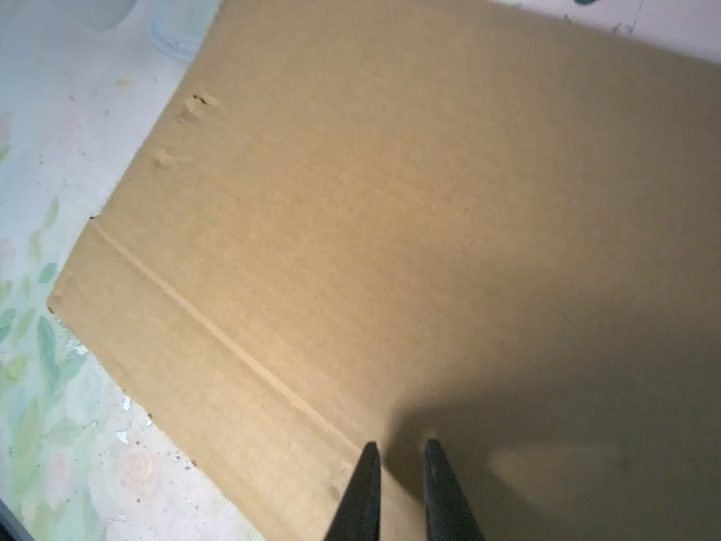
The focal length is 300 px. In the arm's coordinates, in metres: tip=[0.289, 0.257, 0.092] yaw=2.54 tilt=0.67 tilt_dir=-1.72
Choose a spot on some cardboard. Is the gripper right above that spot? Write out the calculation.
Cardboard: at (467, 222)
Spot straight below the gripper: (402, 448)
Gap right in the picture ~ 0.023 m
Gap up in the picture ~ 0.072 m
Picture right, in the arm's axes = (cos(yaw), sin(yaw)) = (cos(2.54), sin(2.54)) = (-0.824, 0.566)
Picture up, in the arm's axes = (-sin(yaw), cos(yaw)) = (-0.566, -0.824)
Move = gap right * picture right + gap up * picture up = 0.023 * (-0.824, 0.566) + 0.072 * (-0.566, -0.824) = (-0.060, -0.046) m
Target = tip + move = (0.289, 0.257) + (-0.060, -0.046) = (0.229, 0.211) m
Length of the move = sqrt((-0.060)**2 + (-0.046)**2) = 0.076 m
Lined up (within 0.02 m)? 0.076 >= 0.02, so no
